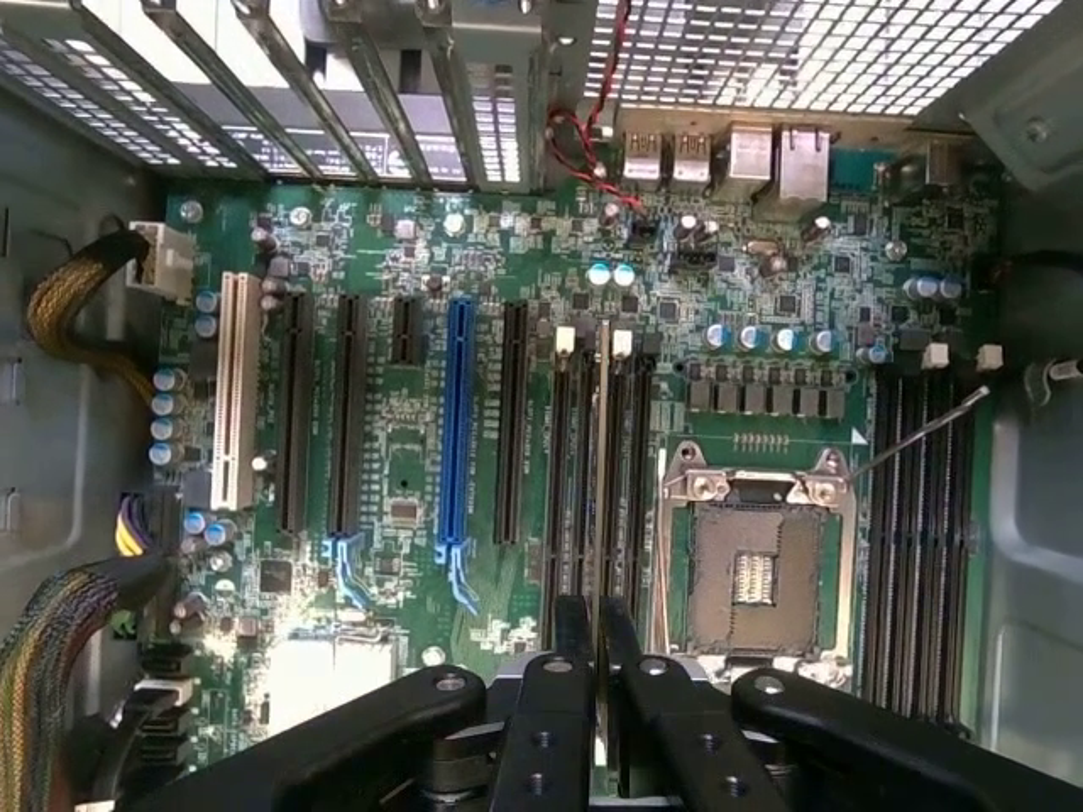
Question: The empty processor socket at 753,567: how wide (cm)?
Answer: 4.8

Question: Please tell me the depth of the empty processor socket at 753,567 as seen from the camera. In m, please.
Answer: 0.254

